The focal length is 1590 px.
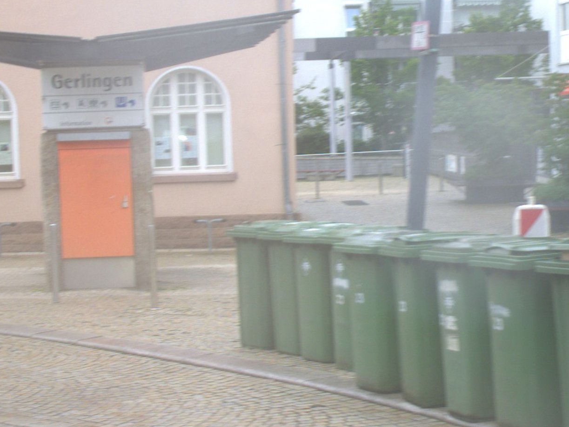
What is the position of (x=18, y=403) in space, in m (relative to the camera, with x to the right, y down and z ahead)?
(-1.99, 1.42, 11.95)

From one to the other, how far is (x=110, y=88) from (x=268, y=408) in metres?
9.65

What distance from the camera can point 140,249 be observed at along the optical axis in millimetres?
20099

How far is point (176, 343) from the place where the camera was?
47.8 feet

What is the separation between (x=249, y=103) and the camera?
30.2 m

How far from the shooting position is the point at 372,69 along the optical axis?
237 feet

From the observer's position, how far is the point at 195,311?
1754 centimetres

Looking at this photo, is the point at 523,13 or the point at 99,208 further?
the point at 523,13

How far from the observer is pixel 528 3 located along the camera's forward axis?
7411cm

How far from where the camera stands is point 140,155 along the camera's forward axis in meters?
20.0

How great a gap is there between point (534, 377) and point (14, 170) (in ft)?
75.4

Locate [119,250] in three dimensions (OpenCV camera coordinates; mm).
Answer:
(-2070, 460, 20054)

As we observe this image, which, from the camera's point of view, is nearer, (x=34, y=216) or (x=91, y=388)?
(x=91, y=388)

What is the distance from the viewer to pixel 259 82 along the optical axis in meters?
30.2

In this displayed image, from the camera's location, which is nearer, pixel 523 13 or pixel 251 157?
pixel 251 157

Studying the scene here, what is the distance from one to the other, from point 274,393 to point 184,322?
5040 millimetres

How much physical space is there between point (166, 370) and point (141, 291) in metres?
7.01

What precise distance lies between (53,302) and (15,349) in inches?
177

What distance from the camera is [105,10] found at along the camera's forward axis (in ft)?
98.2

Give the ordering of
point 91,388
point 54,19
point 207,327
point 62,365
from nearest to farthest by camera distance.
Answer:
point 91,388 < point 62,365 < point 207,327 < point 54,19

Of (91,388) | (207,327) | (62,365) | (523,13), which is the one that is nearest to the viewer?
(91,388)

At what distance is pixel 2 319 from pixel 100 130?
3.63 meters

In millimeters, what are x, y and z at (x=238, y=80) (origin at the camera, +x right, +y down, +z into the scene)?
(-866, -2505, 30182)
